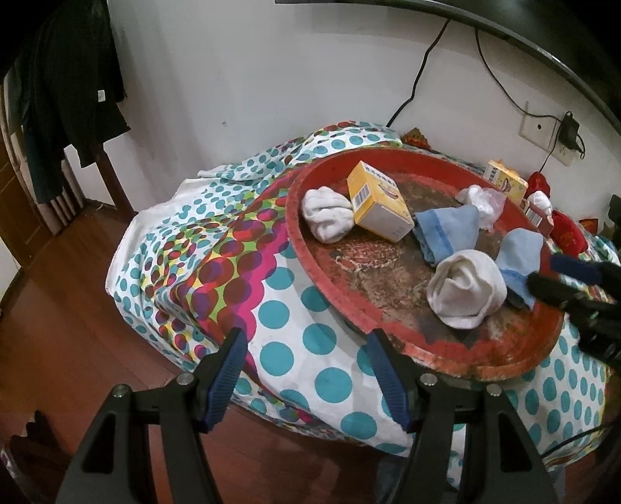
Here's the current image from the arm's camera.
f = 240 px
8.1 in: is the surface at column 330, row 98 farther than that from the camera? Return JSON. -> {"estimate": true}
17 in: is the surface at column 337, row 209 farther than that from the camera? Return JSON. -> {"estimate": false}
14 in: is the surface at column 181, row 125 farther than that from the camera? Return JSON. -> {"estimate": true}
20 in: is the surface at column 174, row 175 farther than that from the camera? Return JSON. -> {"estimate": true}
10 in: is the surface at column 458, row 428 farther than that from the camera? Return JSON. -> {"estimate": false}
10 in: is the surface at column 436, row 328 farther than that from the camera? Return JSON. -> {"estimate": false}
